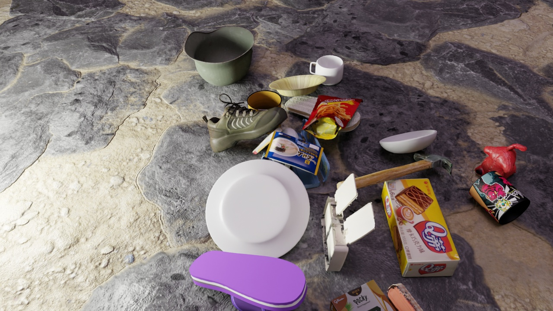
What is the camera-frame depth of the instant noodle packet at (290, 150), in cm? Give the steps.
Edge pixels: (269, 143), (320, 161)
True size across the line of sight ~ 13.4 cm
Apparent size = sqrt((320 - 269)**2 + (161 - 143)**2) = 54 px
Focal length ~ 400 px
Depth = focal length * true size / apparent size = 400 * 13.4 / 54 = 99.3 cm
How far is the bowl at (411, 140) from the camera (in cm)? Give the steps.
Edge pixels: (379, 144), (437, 133)
True size across the line of sight ~ 15.7 cm
Apparent size = sqrt((437 - 379)**2 + (144 - 133)**2) = 59 px
Depth = focal length * true size / apparent size = 400 * 15.7 / 59 = 106.4 cm
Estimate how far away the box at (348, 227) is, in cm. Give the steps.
Edge pixels: (353, 173), (326, 270)
True size across the line of sight ~ 21.2 cm
Apparent size = sqrt((353 - 326)**2 + (270 - 173)**2) = 101 px
Depth = focal length * true size / apparent size = 400 * 21.2 / 101 = 84.0 cm
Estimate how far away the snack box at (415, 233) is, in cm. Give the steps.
Edge pixels: (407, 178), (433, 276)
True size across the line of sight ~ 22.9 cm
Apparent size = sqrt((433 - 407)**2 + (276 - 178)**2) = 101 px
Depth = focal length * true size / apparent size = 400 * 22.9 / 101 = 90.7 cm
